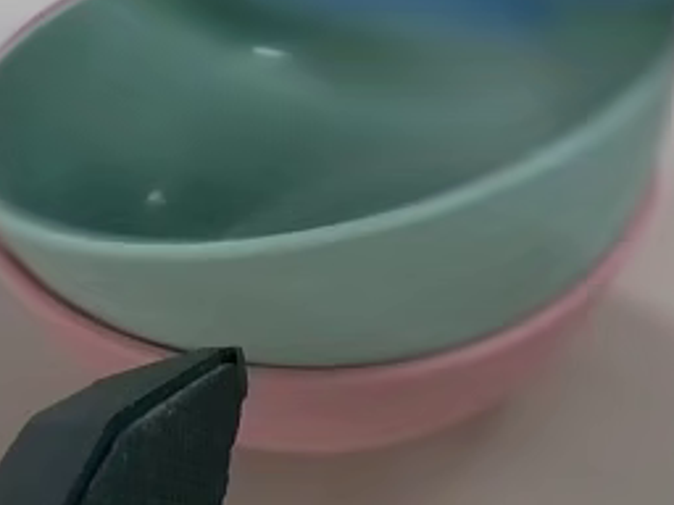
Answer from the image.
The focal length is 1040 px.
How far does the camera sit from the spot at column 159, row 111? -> 24.5 cm
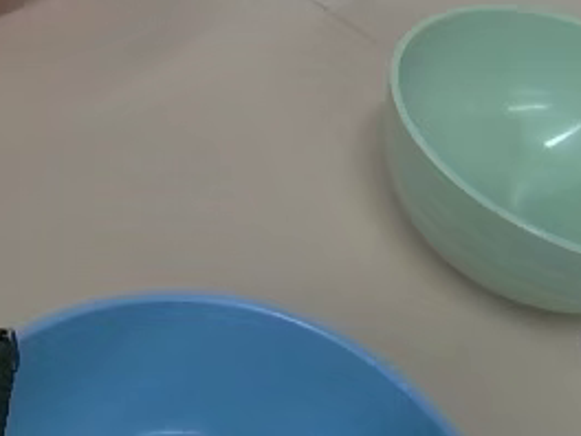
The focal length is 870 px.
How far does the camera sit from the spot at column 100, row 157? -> 31.0 cm
